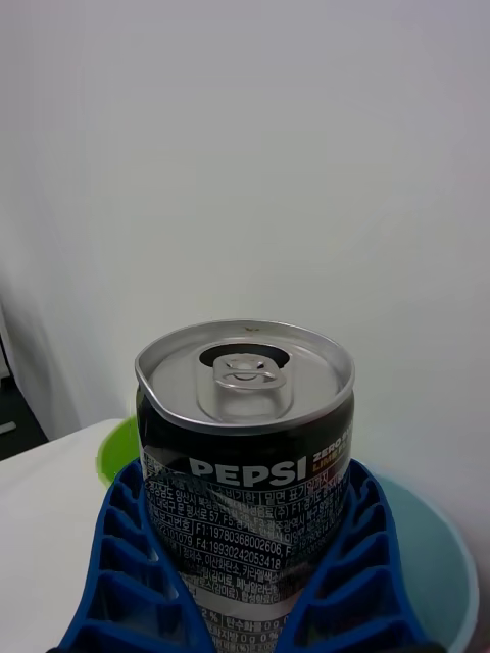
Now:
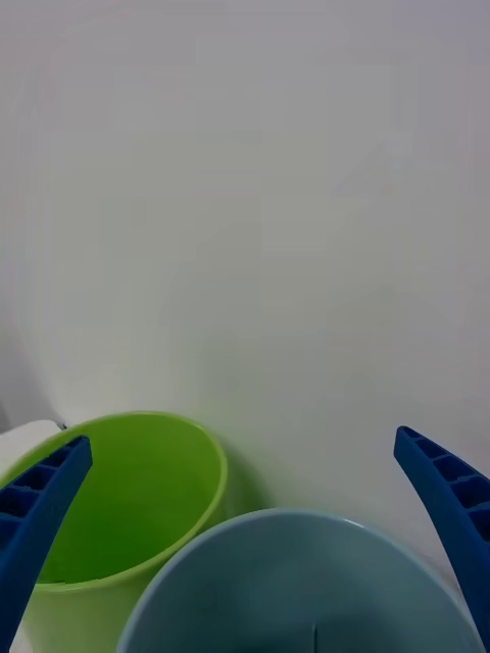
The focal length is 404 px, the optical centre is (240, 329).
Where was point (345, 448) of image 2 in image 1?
[368, 416]
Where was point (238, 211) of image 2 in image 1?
[287, 239]
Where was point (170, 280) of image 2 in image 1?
[235, 291]
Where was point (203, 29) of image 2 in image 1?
[264, 114]
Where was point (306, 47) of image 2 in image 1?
[334, 129]
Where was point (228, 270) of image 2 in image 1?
[280, 282]
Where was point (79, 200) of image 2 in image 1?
[163, 231]
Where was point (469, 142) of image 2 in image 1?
[438, 192]
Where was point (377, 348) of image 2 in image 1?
[387, 335]
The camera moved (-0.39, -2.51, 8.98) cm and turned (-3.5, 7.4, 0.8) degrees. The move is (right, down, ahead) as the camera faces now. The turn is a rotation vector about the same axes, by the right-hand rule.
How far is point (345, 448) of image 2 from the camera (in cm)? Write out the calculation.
Same point in image 1: (368, 416)
Lens distortion: small
Without the rotation = (368, 416) rotated by (3.5, -7.4, -0.8) degrees = (312, 387)
Shift in y = 387 − 448 = -61 px
Pixels from centre = 387 − 329 = 58 px
Depth = (focal length × move down − pixels from centre × move ahead) / shift = (404 × (-2.51) − 58 × 8.98) / (-61) = (-1014.04 − 520.84) / (-61) = -1534.88 / (-61) = 25.2 cm
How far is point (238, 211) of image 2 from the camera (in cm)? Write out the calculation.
Same point in image 1: (287, 239)
Lens distortion: small
Without the rotation = (287, 239) rotated by (3.5, -7.4, -0.8) degrees = (233, 213)
Shift in x = 233 − 238 = -5 px, too small to triangulate
Depth ≈ 25.2 cm
